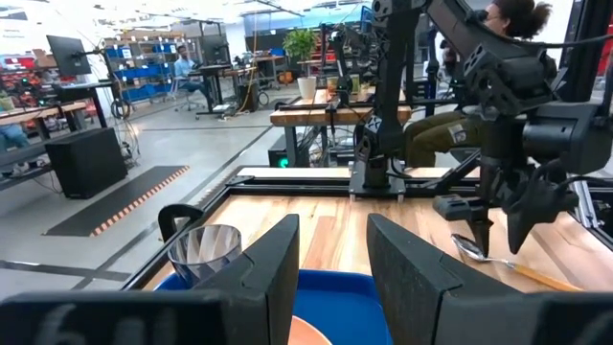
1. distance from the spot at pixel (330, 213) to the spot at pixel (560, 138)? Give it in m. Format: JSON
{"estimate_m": 0.43}
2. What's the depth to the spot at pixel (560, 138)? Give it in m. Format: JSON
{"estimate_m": 0.34}
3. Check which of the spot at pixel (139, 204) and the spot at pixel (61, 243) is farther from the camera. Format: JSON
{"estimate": "spot at pixel (139, 204)"}
